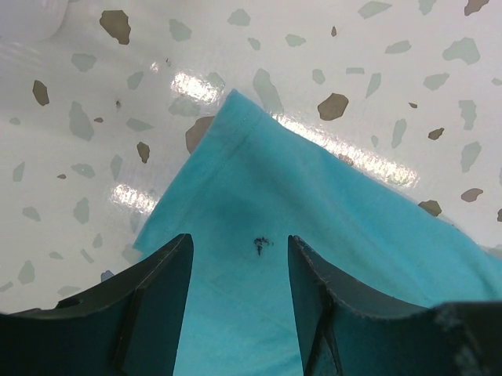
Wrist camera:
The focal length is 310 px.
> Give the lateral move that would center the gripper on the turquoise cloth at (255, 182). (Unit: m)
0.008 m to the right
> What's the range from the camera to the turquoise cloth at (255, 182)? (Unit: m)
0.187 m
